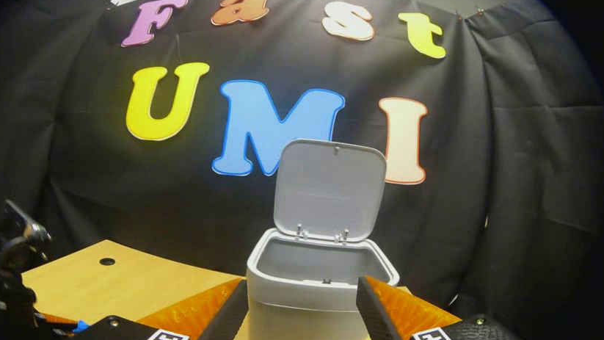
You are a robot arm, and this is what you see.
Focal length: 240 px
* **camera depth of the bin at (309, 324):** 9.5 inches
* **depth to pixel (129, 77):** 22.8 inches
* **dist pixel (358, 197) to the bin at (309, 324):** 10.4 inches
* **pixel (358, 197) vs pixel (331, 310) nearer camera:** Pixel (331, 310)
* **measured depth of pixel (417, 131):** 26.1 inches
* **depth reading for pixel (160, 85):** 23.8 inches
* **pixel (356, 244) z-depth:** 16.7 inches
